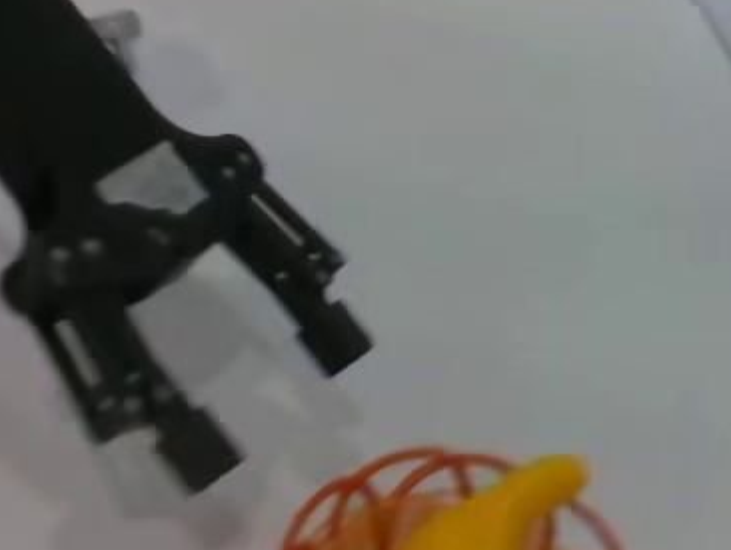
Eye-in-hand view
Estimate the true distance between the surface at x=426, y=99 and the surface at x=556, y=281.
~11.5 cm
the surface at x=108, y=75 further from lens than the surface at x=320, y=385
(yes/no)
No
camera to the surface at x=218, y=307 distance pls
~43.8 cm
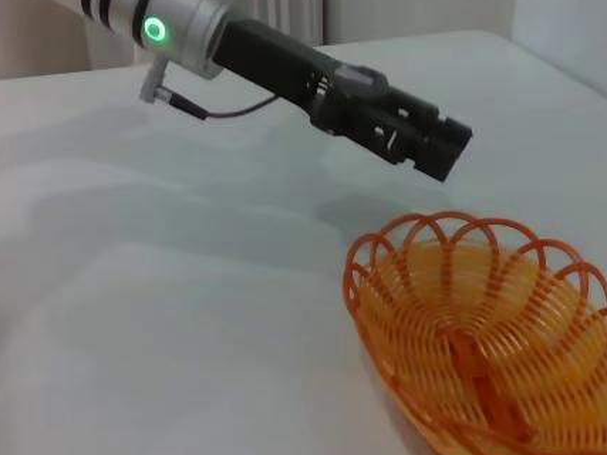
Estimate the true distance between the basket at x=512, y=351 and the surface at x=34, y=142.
~41.2 cm
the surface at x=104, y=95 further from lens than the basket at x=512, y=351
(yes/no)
Yes
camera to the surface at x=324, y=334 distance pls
~45.6 cm
